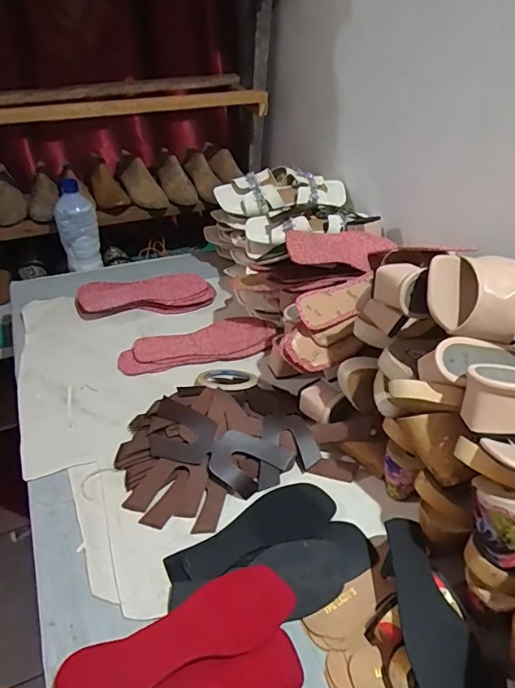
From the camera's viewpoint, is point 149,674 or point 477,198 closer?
point 149,674

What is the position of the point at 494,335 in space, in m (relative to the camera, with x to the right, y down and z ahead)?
(0.261, -0.009, 0.527)

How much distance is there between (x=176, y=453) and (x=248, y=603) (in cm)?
22.6

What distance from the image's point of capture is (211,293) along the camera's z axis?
3.248 feet

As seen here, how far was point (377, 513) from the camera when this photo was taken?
653 millimetres

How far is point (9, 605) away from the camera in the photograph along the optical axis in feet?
4.247

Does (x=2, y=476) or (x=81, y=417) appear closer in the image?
(x=81, y=417)

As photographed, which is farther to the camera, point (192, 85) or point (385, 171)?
point (192, 85)

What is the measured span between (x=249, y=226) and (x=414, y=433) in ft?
1.732

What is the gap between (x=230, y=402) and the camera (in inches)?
28.48

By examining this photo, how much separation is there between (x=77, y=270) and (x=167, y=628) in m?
0.842

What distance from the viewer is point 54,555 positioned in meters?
0.590

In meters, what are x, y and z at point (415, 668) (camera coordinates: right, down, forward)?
(0.160, 0.328, 0.482)

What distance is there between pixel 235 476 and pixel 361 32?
34.32 inches

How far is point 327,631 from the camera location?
1.774 ft

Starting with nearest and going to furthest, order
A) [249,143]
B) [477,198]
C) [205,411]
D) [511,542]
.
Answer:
[511,542] < [205,411] < [477,198] < [249,143]

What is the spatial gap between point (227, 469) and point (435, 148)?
2.430ft

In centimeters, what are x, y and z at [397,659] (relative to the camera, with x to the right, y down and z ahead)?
(14.6, 32.8, 49.7)

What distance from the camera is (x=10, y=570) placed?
1342 millimetres

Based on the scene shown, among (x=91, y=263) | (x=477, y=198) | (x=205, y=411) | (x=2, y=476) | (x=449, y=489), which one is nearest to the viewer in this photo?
(x=449, y=489)

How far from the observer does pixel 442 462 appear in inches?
21.69

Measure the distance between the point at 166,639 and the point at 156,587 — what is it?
7.7cm

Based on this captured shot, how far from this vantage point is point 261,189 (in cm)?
93.7
